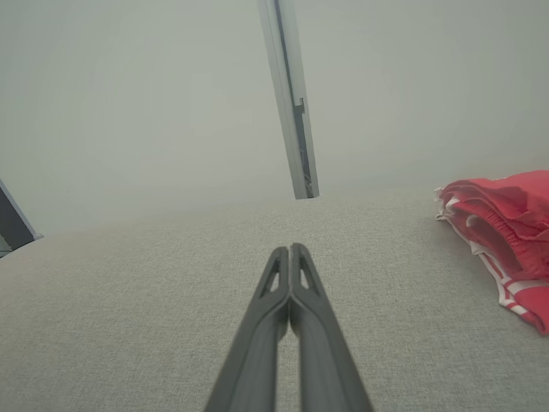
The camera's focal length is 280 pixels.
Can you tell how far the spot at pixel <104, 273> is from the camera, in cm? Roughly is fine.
38 centimetres
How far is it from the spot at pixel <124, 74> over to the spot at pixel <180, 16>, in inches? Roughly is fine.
8 inches
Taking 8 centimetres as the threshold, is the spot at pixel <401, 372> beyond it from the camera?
yes
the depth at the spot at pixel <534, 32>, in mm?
557 millimetres
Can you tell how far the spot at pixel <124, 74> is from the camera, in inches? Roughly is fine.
30 inches
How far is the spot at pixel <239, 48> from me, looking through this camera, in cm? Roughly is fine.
69 centimetres
